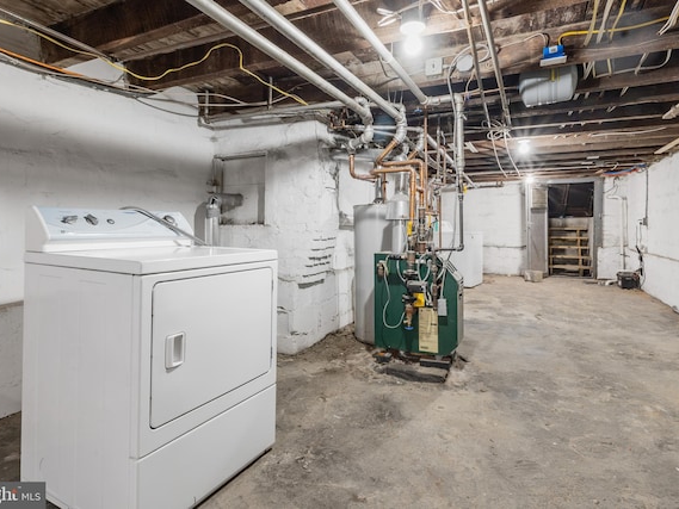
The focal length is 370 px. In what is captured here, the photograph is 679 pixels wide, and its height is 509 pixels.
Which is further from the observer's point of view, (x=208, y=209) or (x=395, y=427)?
(x=208, y=209)

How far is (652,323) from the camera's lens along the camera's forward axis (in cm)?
417

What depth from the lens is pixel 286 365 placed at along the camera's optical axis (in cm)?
298

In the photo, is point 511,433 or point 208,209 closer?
point 511,433

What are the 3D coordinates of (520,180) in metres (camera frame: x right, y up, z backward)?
(3.78, 1.54, -7.66)

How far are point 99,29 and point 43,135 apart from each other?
721 mm

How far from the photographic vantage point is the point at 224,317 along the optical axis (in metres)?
1.56

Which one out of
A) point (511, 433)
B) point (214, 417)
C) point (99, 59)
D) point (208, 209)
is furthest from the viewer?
point (208, 209)

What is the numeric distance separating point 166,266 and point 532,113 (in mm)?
3343

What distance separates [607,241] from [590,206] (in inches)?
81.6

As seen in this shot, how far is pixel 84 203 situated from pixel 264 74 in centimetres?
161

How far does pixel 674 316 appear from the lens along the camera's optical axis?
176 inches

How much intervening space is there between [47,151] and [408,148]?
3.02 m

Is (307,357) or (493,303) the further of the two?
(493,303)

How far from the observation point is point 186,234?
6.55 ft

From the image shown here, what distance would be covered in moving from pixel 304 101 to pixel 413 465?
2.67 metres

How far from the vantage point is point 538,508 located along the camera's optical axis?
57.5 inches

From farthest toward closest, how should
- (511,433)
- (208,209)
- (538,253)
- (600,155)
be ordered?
(538,253), (600,155), (208,209), (511,433)

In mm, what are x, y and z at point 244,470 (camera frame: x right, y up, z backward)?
(-439, -996, -1716)

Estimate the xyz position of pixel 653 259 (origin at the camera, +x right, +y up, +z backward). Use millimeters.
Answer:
(4833, -72, -5631)

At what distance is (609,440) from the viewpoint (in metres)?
1.92

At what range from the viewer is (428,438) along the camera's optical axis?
77.2 inches

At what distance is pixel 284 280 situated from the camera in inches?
128
